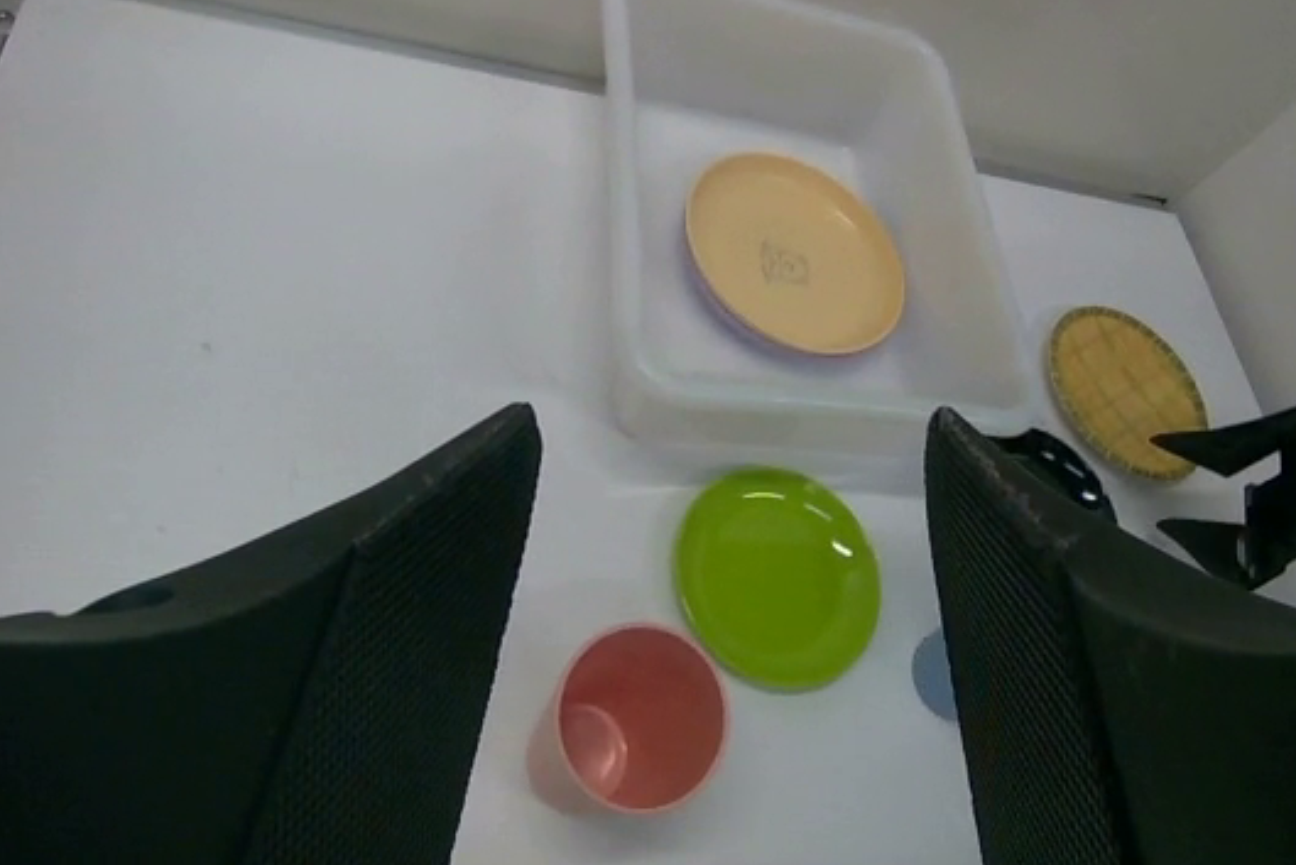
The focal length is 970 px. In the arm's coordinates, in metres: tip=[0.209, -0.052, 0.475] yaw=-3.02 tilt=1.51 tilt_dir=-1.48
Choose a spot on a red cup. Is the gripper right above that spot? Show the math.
Red cup: at (630, 731)
Where the gripper would land: (395, 823)
Error right in the picture ~ 0.112 m
Error up in the picture ~ 0.048 m
Picture right, in the arm's axes = (cos(yaw), sin(yaw)) = (cos(-3.02), sin(-3.02)) = (-0.993, -0.121)
Picture up, in the arm's axes = (-sin(yaw), cos(yaw)) = (0.121, -0.993)
Move = error right * picture right + error up * picture up = 0.112 * (-0.993, -0.121) + 0.048 * (0.121, -0.993) = (-0.105, -0.061) m
Target = tip + move = (0.209, -0.052) + (-0.105, -0.061) = (0.104, -0.113) m
Length of the move = sqrt((-0.105)**2 + (-0.061)**2) = 0.121 m
Lined up (within 0.02 m)? 0.121 >= 0.02, so no
